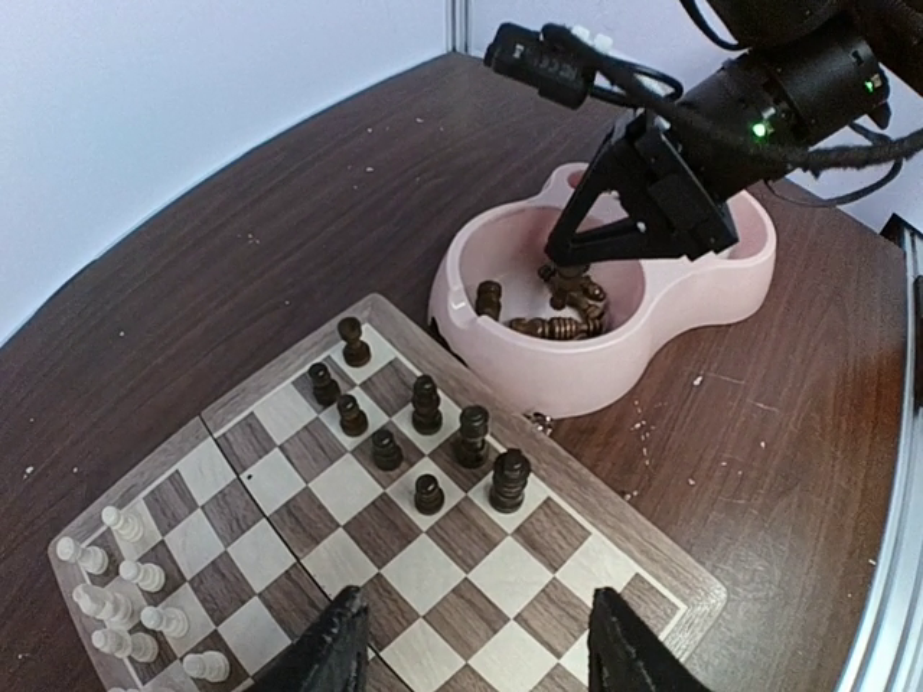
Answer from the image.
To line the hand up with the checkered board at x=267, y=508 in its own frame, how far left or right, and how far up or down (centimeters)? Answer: left 11.3 cm / down 8.2 cm
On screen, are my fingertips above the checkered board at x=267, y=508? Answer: no
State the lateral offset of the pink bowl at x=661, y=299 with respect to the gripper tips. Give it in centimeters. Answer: right 11.5 cm
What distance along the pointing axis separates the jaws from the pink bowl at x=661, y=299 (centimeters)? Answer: approx. 21.9 cm
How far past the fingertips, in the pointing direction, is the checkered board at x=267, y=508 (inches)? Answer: approx. 4.6 in
